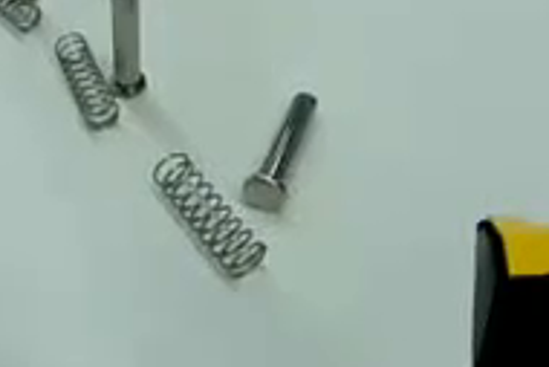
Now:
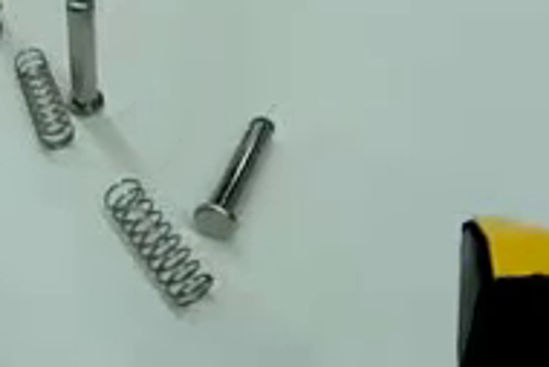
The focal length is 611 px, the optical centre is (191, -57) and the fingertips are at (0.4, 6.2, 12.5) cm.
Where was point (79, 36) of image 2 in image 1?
[123, 18]
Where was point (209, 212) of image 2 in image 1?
[258, 183]
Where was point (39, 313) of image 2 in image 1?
[87, 289]
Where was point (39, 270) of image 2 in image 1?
[86, 246]
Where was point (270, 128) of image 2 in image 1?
[313, 103]
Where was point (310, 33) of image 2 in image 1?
[344, 15]
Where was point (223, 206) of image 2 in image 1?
[273, 177]
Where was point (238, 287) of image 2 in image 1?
[287, 258]
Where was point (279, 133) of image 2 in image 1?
[321, 108]
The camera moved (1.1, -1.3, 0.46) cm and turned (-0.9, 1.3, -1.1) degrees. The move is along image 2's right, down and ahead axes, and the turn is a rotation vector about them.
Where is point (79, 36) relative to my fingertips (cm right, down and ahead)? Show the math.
In image 1: (123, 18)
Lens distortion: small
Without the rotation = (123, 18) rotated by (0.9, -1.3, 1.1) degrees = (108, 7)
Disparity in x = 108 − 79 = 29 px
Pixels from centre = 108 − 191 = -83 px
Depth = (focal length × move right − pixels from centre × move ahead) / disparity = (611 × 1.1 − (-83) × 0.46) / 29 = (672.1 − (-38.18)) / 29 = 710.28 / 29 = 24.5 cm
Right of the camera = (x − centre x) × depth / focal length = (79 − 191) × 24.5 / 611 = -4.5 cm
Down from the camera = (y − centre y) × depth / focal length = (36 − (-57)) × 24.5 / 611 = 3.7 cm
Offset = (right, down, depth) − fingertips = (-4.5, 3.7, 24.5) − (0.4, 6.2, 12.5) = (-4.9, -2.5, 12.0) cm
Would closing now pinch that exact spot? no
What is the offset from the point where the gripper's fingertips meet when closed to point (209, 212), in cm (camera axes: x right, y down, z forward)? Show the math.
In image 1: (258, 183)
Lens distortion: too large to triangulate
Depth by eye ≈ 20.1 cm
Right of the camera ≈ 0.6 cm
Down from the camera ≈ 9.5 cm
Offset = (right, down, depth) − fingertips = (0.6, 9.5, 20.1) − (0.4, 6.2, 12.5) = (0.2, 3.3, 7.6) cm
Would closing now pinch that exact spot? no
